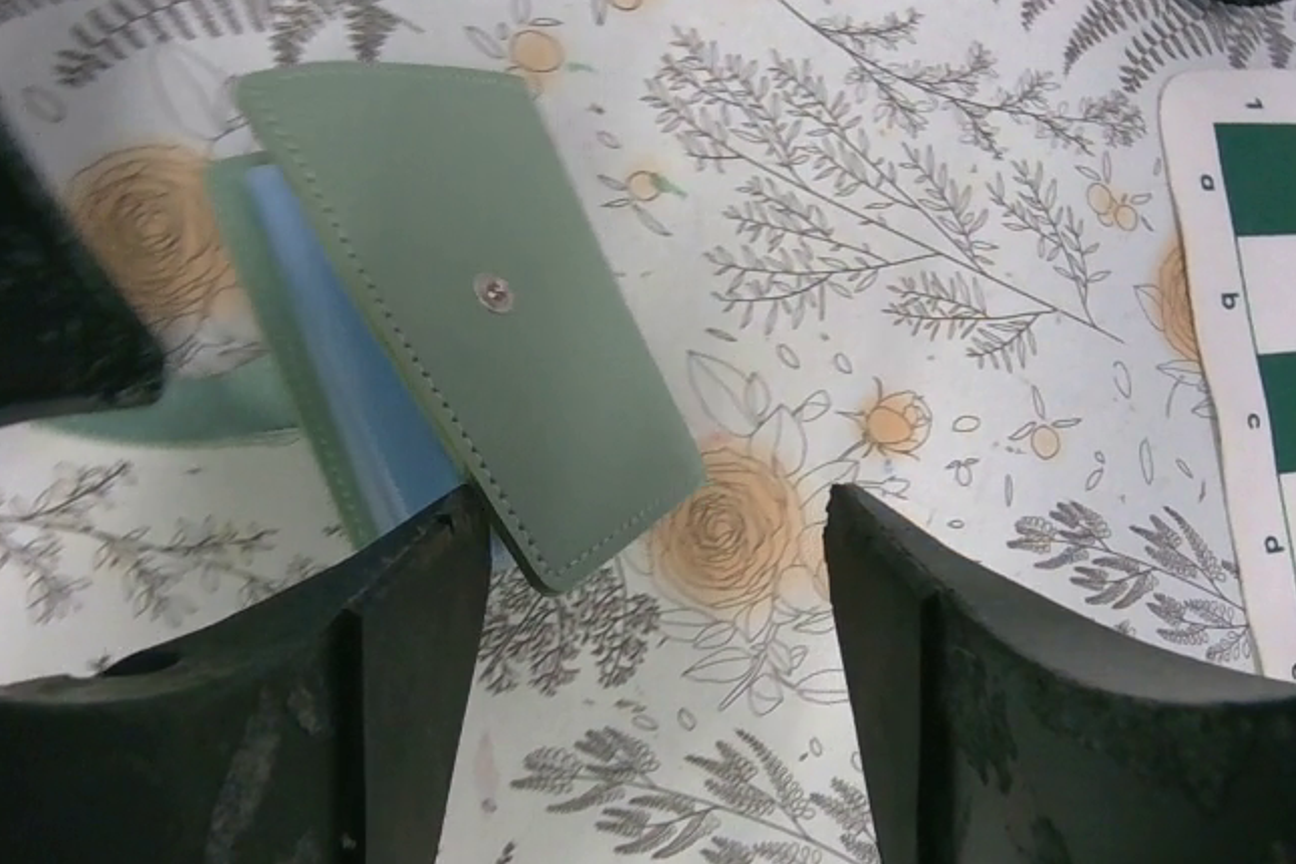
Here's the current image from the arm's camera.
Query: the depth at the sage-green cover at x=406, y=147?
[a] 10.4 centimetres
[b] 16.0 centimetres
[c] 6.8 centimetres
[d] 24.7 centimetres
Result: b
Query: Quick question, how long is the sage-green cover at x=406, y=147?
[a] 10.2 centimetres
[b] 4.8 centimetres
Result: a
